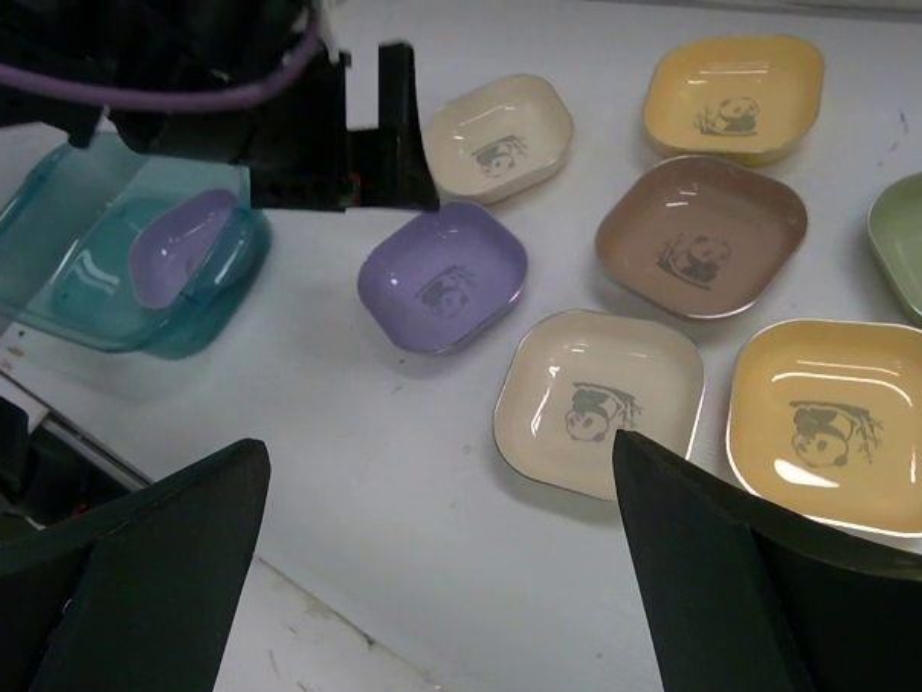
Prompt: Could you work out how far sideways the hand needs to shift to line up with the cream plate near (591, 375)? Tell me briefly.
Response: About 11.1 cm right, I think.

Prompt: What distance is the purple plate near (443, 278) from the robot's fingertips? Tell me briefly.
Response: About 43.4 cm from the purple plate near (443, 278).

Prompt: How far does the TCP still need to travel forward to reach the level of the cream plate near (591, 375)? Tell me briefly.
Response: That'd be 22.7 cm.

